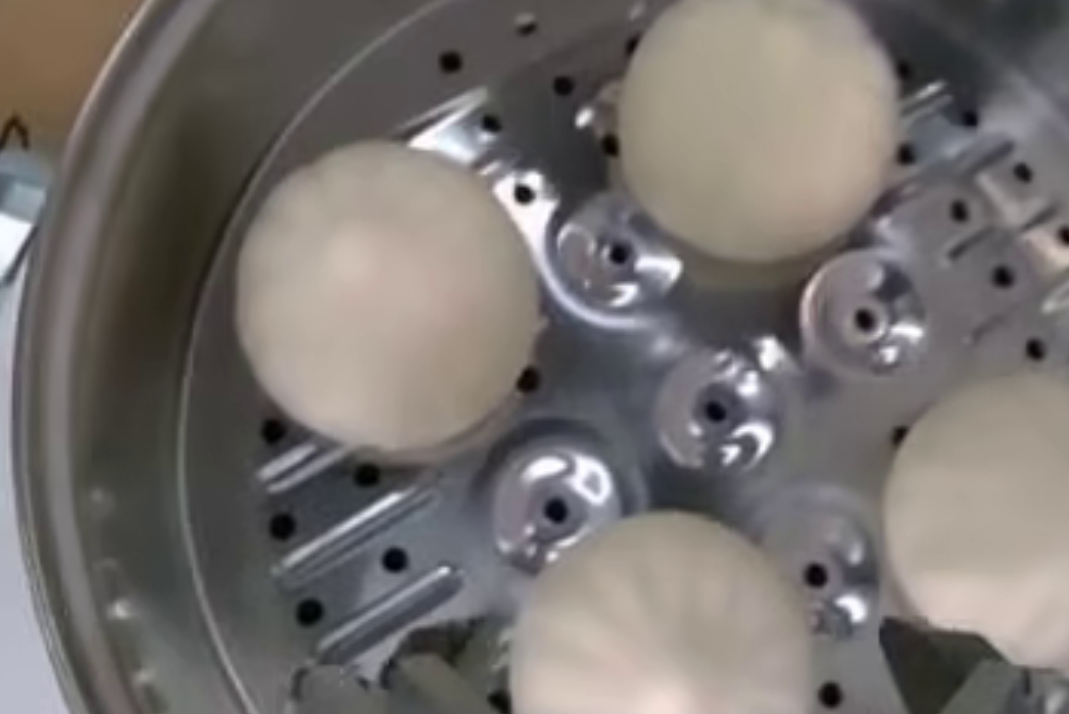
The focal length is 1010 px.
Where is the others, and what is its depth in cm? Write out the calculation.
Position in the image: (384, 292)
Edge pixels: (296, 169), (468, 426)
Size in pixels = sqrt((468 - 296)^2 + (426 - 169)^2) = 309 px
Actual size ≈ 7.3 cm
Distance = focal length * actual size / size in pixels = 1010 * 7.3 / 309 = 23.9 cm
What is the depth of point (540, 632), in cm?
22.5
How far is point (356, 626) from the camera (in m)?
0.258
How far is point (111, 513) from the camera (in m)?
0.213
